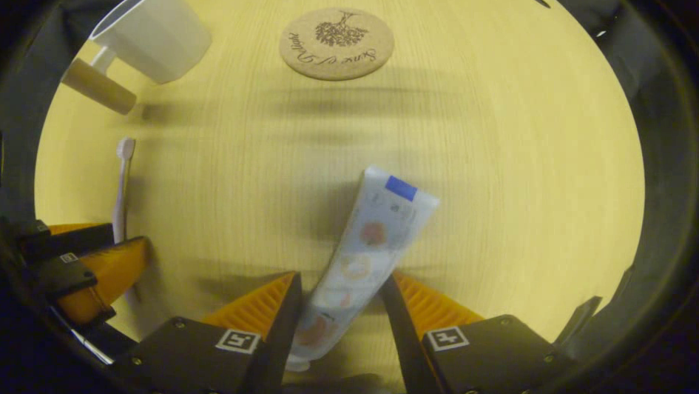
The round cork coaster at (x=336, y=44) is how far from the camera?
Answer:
6.1 in.
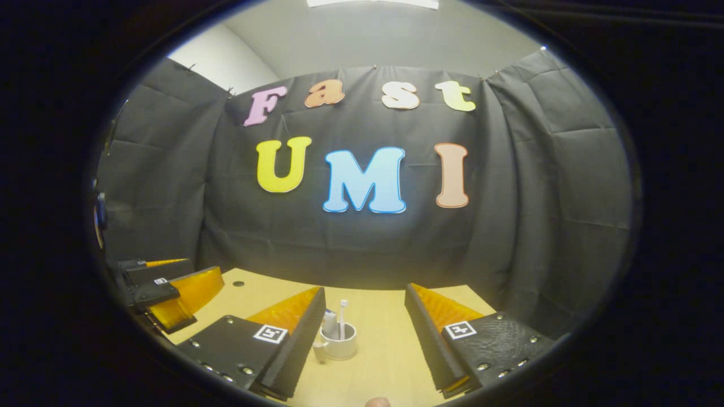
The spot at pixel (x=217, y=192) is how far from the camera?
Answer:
34.4 in.
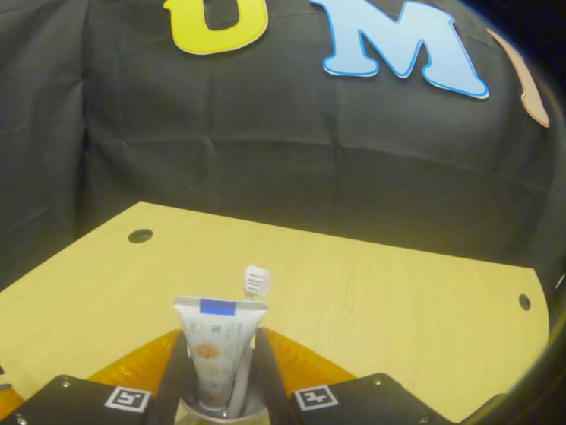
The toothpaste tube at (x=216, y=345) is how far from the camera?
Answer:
4.1 in.
